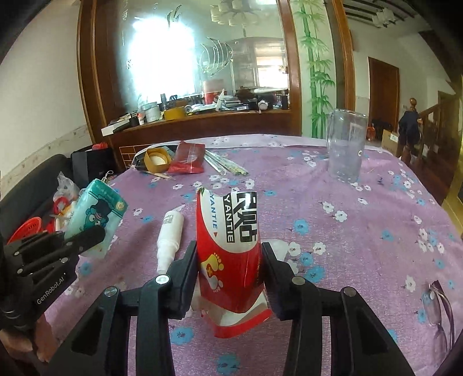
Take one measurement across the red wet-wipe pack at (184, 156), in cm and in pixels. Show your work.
Actual size ≈ 7.8 cm
Endpoints: (174, 156), (203, 158)
Size in pixels = √((203 − 174)² + (158 − 156)²) = 29 px
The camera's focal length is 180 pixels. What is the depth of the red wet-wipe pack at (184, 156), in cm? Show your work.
Depth = focal length × actual size / size in pixels = 180 × 7.8 / 29 = 48.4 cm
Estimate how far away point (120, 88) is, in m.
0.983
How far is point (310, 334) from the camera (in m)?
0.042
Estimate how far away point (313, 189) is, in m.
0.312
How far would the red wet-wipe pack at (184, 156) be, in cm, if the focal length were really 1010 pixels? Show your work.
Depth = focal length × actual size / size in pixels = 1010 × 7.8 / 29 = 271.7 cm
